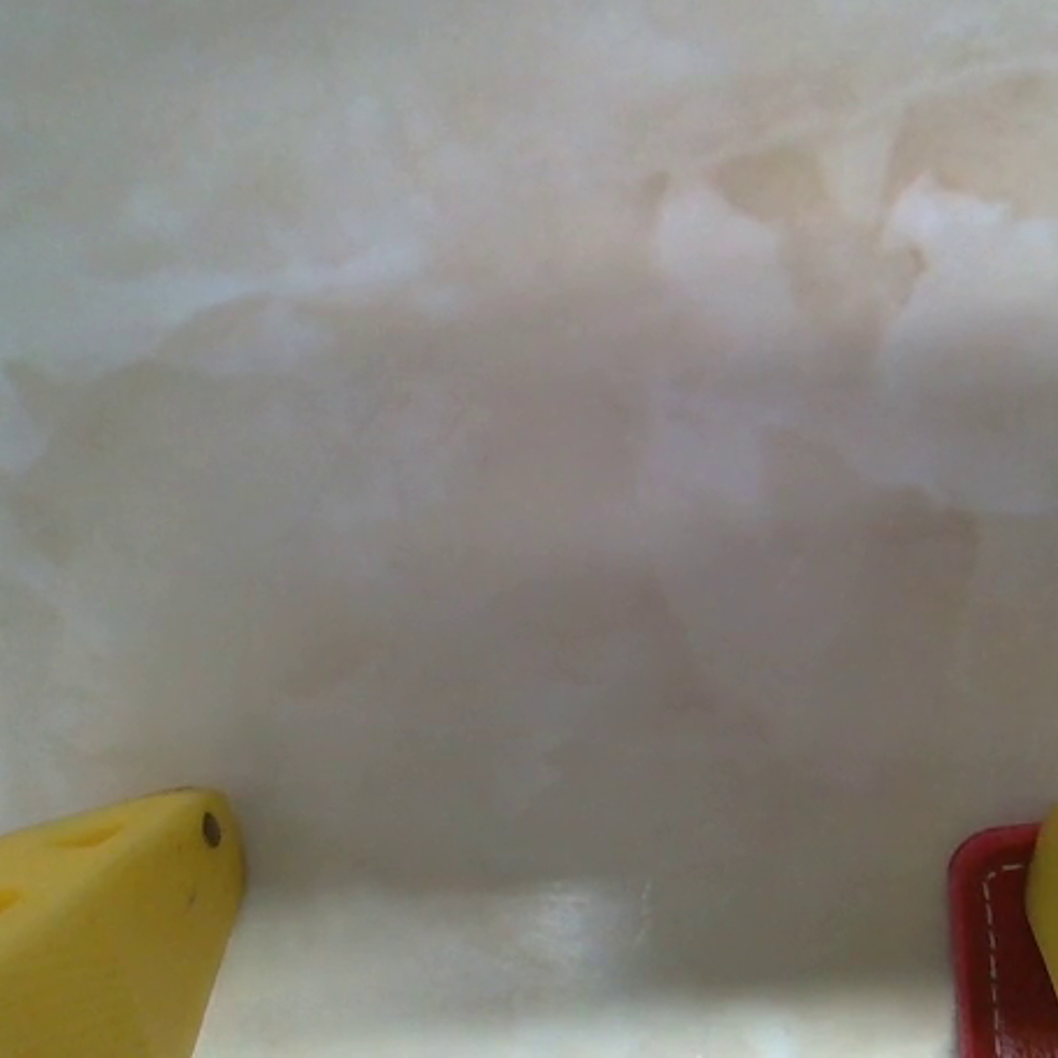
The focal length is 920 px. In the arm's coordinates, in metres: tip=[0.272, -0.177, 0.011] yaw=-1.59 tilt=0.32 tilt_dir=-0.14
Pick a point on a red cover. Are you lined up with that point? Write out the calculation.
Red cover: at (1008, 1012)
Spot straight below the gripper: (637, 836)
Gap right in the picture ~ 0.039 m
Gap up in the picture ~ -0.019 m
Picture right, in the arm's axes = (cos(yaw), sin(yaw)) = (cos(-1.59), sin(-1.59)) = (-0.019, -1.000)
Picture up, in the arm's axes = (-sin(yaw), cos(yaw)) = (1.000, -0.019)
Move = gap right * picture right + gap up * picture up = 0.039 * (-0.019, -1.000) + (-0.019) * (1.000, -0.019) = (-0.020, -0.039) m
Goal = tip + move = (0.272, -0.177) + (-0.020, -0.039) = (0.252, -0.216) m
Distance to move = sqrt((-0.020)**2 + (-0.039)**2) = 0.044 m
Lined up (within 0.02 m)? 0.044 >= 0.02, so no
